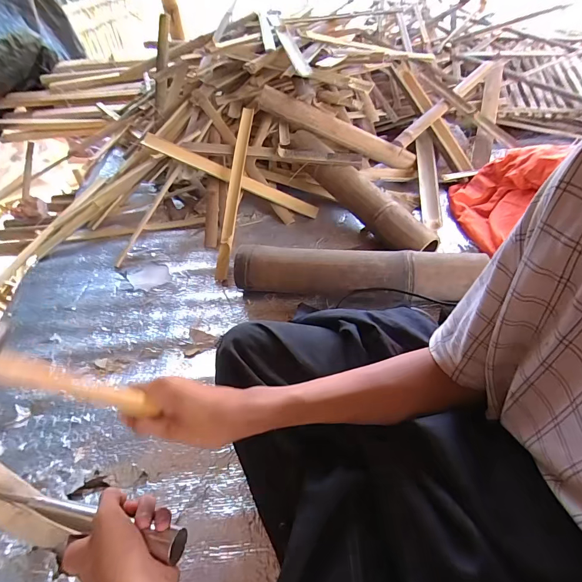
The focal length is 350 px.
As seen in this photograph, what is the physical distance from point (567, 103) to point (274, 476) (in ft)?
4.84

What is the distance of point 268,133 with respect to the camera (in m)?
1.08

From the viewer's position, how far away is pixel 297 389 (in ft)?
1.35

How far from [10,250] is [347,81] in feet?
3.57

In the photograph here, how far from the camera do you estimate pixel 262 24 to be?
1117 millimetres

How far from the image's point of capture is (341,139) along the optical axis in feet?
3.36

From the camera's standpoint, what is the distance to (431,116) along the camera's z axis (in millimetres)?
1050

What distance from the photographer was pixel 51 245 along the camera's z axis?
100.9cm

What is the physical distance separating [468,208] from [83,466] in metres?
1.00

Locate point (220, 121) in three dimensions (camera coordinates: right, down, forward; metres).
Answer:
(-0.207, -0.498, 1.037)

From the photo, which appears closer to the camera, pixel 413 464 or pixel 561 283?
pixel 561 283

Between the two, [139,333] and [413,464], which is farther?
[139,333]

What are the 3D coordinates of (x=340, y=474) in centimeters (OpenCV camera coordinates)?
(5.8, 21.9, 42.0)

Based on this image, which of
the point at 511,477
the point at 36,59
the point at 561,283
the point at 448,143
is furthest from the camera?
the point at 36,59

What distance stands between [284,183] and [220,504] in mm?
858

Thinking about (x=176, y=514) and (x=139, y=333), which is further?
(x=139, y=333)

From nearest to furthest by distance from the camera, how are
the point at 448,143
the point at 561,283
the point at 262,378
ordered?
the point at 561,283, the point at 262,378, the point at 448,143

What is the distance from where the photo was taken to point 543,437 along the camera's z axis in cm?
29.9

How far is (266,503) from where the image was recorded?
1.524 ft

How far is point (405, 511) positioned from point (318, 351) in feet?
0.70

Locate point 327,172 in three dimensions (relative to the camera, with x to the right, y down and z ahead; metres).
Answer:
(0.097, -0.317, 0.942)

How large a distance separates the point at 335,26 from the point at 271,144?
0.42 metres

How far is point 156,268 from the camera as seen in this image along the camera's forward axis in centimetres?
91.6
